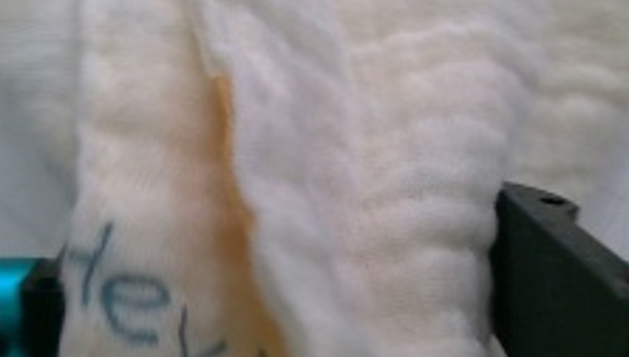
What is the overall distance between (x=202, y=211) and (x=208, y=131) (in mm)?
11

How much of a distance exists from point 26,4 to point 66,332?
5.0 cm

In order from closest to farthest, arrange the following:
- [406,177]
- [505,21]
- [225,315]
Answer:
[225,315] < [406,177] < [505,21]

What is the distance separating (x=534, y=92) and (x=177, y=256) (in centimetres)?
9.9

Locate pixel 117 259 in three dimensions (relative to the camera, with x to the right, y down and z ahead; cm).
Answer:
(-2.5, 1.0, 7.7)

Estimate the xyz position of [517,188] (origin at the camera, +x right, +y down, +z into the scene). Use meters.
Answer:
(0.032, 0.002, 0.100)

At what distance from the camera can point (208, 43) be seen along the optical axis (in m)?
0.084

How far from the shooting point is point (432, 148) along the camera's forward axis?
4.03 inches

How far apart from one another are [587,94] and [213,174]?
0.110 m

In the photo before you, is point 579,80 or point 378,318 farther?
point 579,80

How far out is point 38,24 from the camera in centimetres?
9.0

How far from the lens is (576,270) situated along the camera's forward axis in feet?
0.259

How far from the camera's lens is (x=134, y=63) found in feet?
0.278

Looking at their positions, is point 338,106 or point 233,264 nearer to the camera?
point 233,264

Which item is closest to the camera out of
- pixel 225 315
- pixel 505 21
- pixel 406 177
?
pixel 225 315

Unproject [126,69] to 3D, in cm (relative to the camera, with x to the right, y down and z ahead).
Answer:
(-2.6, -1.5, 8.4)

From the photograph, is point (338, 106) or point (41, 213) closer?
point (338, 106)

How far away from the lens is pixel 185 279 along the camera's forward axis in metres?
0.077

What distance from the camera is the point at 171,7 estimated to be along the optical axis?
0.088m

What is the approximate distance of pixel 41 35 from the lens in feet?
0.296

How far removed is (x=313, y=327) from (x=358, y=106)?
0.045m

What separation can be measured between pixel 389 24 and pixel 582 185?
0.064 metres

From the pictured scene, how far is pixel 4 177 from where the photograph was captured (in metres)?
0.147
